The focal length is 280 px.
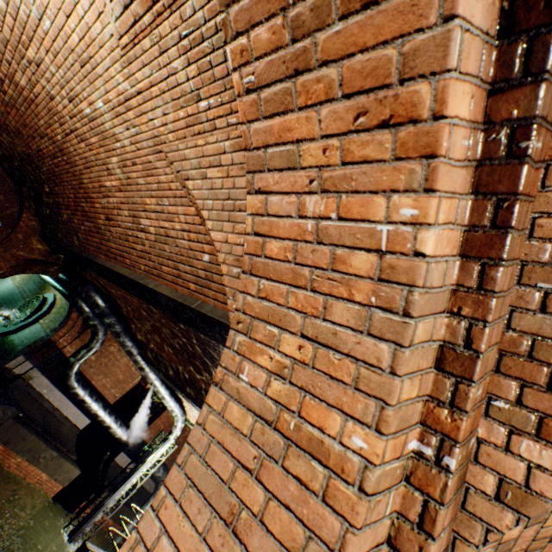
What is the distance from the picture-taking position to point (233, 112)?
6.74 ft

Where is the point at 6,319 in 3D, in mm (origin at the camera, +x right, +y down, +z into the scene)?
(-16190, 2616, 16578)

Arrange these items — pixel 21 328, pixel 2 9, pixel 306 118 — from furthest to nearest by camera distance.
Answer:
1. pixel 21 328
2. pixel 2 9
3. pixel 306 118

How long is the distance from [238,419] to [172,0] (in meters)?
2.57

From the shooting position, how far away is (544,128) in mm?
857

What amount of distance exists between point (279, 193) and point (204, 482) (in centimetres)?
109

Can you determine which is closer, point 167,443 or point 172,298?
point 172,298

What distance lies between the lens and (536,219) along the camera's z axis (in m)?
1.05

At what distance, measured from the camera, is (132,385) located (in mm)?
15812

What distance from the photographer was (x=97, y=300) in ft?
32.4

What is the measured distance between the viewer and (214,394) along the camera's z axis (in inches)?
45.4

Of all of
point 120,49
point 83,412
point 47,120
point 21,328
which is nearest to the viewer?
point 120,49

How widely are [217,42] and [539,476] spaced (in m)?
2.77

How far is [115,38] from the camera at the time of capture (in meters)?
2.43

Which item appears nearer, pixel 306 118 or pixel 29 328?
pixel 306 118

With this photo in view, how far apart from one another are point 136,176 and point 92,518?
1409 cm

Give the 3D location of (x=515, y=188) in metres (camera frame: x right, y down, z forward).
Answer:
(0.69, -0.25, 0.79)

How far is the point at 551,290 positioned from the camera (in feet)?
3.43

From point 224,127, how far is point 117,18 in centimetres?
124

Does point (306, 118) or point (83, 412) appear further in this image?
point (83, 412)

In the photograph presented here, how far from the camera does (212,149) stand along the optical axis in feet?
7.75

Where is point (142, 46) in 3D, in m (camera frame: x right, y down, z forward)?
(-1.10, -1.90, 2.28)

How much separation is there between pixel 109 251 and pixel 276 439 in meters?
5.93
